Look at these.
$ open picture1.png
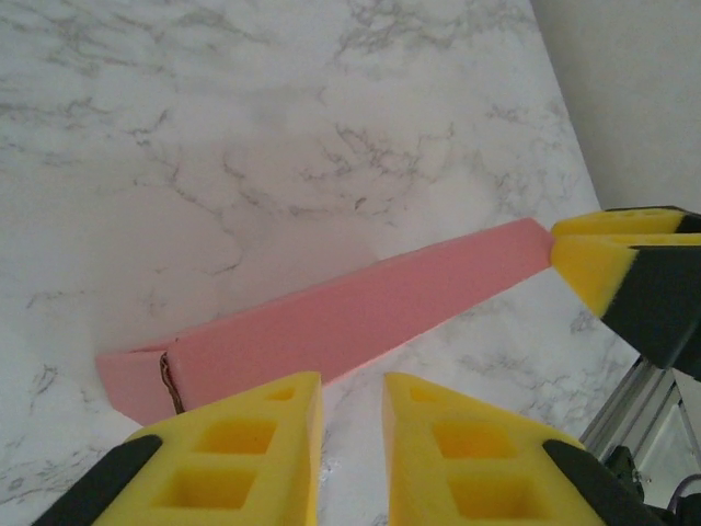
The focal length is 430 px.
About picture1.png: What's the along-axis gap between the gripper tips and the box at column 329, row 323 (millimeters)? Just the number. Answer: 54
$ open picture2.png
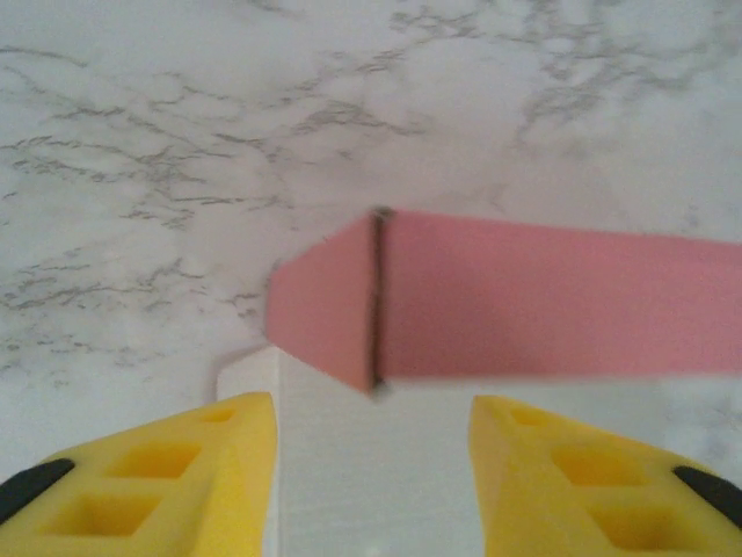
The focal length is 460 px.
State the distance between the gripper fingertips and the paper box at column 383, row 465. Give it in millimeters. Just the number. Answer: 111
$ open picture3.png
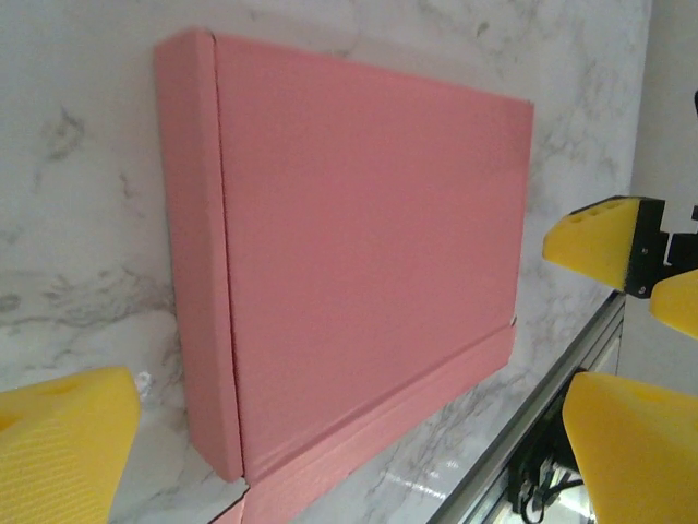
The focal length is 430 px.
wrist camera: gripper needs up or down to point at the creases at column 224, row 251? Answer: up
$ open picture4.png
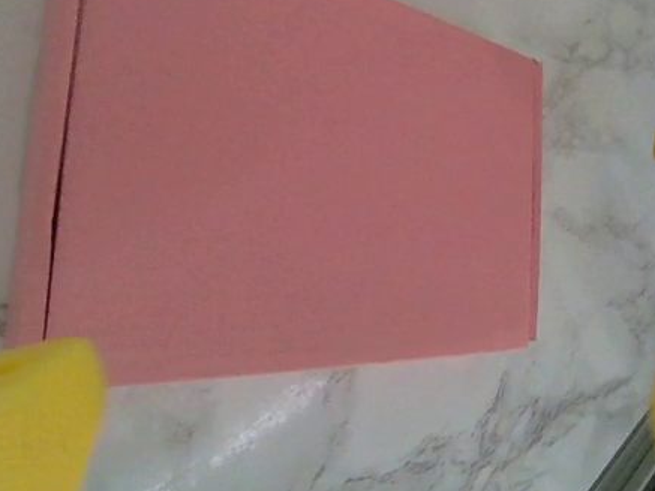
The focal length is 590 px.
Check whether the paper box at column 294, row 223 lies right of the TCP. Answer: No.
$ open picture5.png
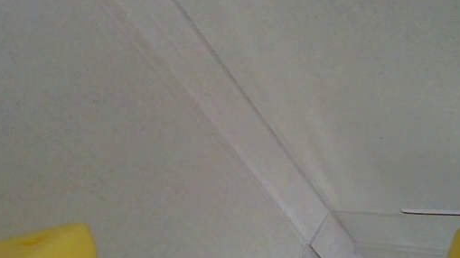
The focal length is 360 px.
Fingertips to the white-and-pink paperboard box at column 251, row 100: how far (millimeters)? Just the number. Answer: 99
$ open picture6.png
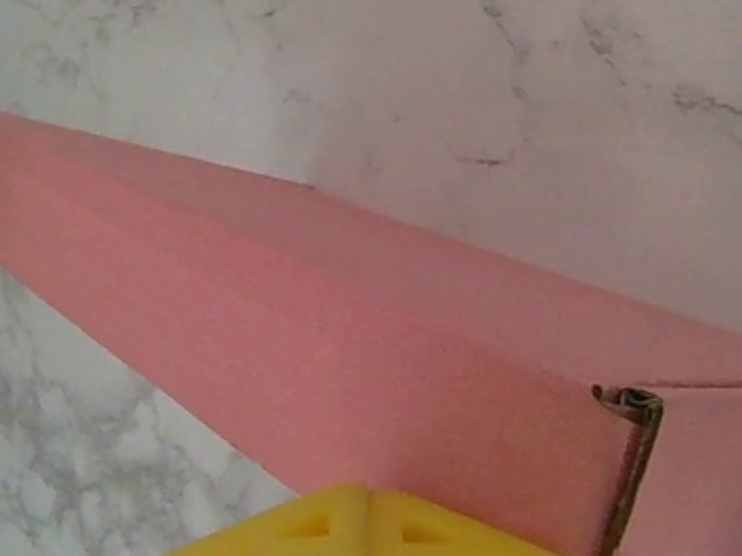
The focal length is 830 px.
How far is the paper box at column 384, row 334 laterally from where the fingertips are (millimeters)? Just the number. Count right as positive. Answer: 2
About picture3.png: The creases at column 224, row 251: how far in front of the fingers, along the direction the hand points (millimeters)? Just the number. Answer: 34
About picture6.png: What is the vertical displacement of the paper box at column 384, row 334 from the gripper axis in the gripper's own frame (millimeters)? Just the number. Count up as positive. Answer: 19
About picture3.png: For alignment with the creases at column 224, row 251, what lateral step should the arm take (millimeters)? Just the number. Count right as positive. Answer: -35
